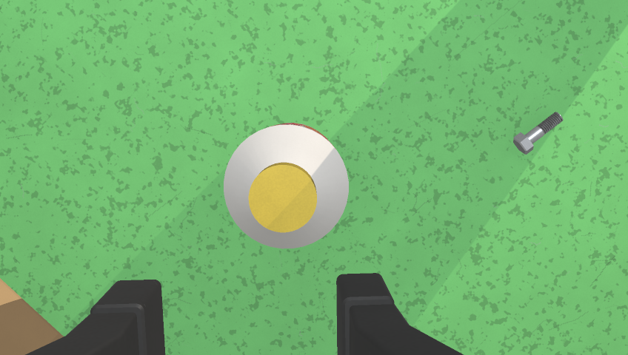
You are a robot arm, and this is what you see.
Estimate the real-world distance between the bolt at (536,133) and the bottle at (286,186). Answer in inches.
7.8
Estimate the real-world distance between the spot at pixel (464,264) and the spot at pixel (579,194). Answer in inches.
3.6
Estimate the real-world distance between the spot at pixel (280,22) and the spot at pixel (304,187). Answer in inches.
6.3
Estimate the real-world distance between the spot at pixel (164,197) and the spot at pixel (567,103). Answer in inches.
10.8
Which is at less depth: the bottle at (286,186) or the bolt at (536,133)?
bottle
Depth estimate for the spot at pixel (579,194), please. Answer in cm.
37.9
